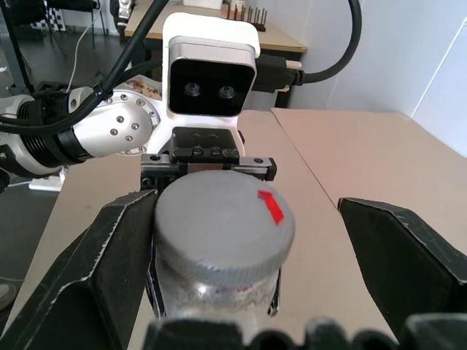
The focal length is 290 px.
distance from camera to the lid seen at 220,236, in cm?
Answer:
8.5 centimetres
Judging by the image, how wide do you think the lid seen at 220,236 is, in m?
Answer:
0.043 metres
